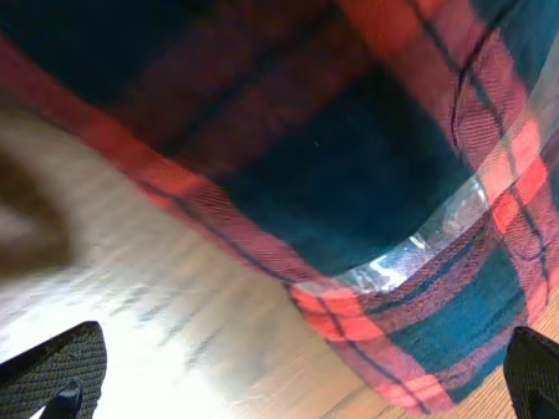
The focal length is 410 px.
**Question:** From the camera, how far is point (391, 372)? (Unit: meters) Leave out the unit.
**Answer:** 0.166

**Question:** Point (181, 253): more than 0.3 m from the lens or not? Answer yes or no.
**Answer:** no

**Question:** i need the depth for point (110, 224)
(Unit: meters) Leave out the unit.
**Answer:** 0.116

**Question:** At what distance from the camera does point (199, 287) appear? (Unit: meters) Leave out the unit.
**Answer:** 0.136

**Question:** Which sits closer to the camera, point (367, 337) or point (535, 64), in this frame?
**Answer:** point (535, 64)

